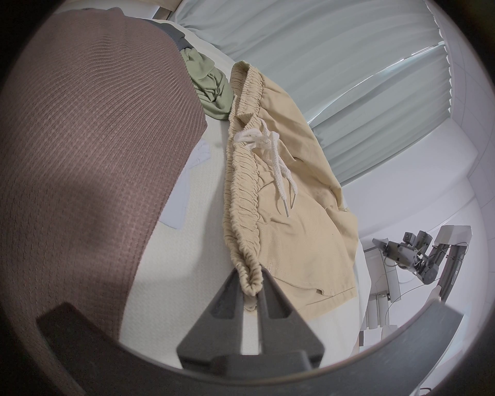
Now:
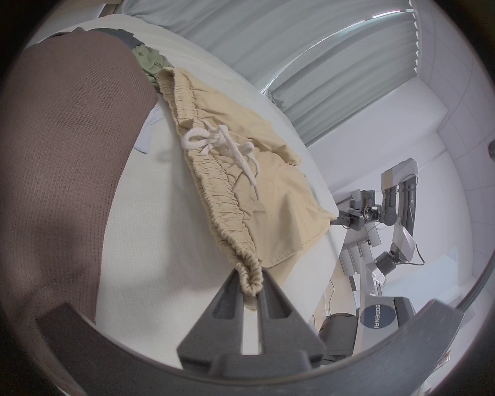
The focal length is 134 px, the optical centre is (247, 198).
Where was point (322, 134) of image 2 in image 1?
[357, 175]
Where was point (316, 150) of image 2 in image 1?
[349, 192]
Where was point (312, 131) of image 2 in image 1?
[348, 172]
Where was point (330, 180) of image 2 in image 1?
[360, 225]
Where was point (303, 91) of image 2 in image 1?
[343, 130]
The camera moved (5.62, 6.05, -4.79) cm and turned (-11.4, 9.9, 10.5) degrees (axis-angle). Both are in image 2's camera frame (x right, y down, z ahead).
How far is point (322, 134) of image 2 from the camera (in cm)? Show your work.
In image 1: (357, 175)
Lens distortion: too large to triangulate
Depth by eye ≈ 189.3 cm
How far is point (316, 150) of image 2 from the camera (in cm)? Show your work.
In image 1: (349, 192)
Lens distortion: too large to triangulate
Depth by eye ≈ 199.1 cm
